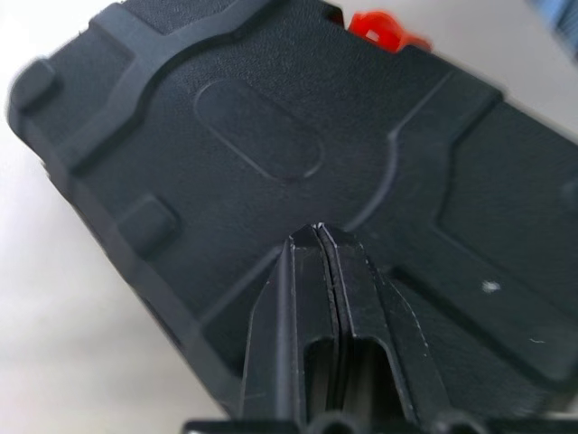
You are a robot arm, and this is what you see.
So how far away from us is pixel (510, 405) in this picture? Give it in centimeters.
approx. 8.3 centimeters
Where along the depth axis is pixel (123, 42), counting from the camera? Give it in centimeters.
approx. 16.8 centimeters
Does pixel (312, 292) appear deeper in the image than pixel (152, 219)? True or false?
false
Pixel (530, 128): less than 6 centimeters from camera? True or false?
false
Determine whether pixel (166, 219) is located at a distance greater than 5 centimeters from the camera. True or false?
true
